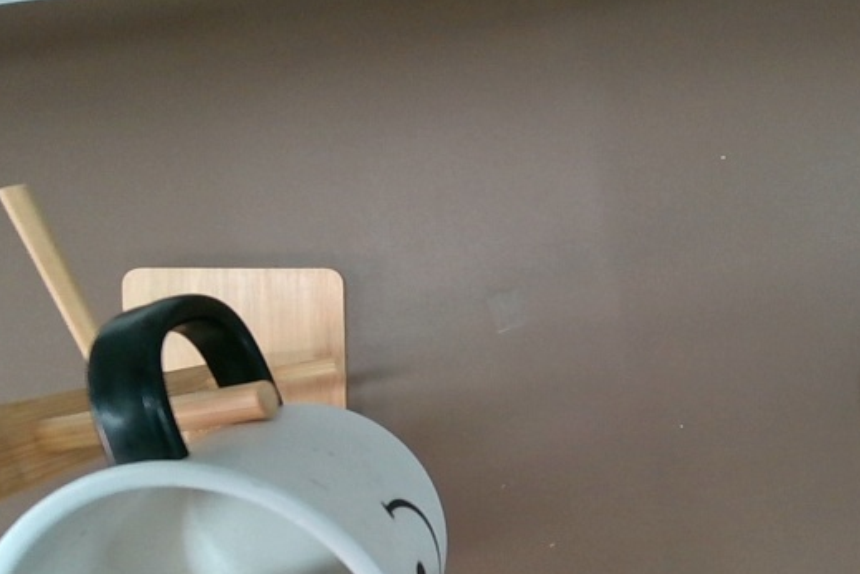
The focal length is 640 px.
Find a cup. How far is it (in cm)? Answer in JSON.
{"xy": [254, 548], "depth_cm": 19.8}
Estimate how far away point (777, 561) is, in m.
0.547
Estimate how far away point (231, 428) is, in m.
0.158
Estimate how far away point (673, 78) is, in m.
0.509
